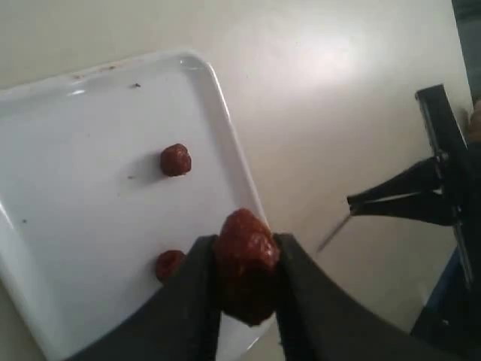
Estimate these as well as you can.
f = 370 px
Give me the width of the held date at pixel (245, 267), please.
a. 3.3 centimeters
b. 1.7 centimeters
b. 1.7 centimeters
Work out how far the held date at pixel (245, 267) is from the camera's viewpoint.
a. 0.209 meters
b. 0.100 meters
b. 0.100 meters
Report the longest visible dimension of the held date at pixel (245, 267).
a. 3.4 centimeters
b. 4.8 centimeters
a. 3.4 centimeters
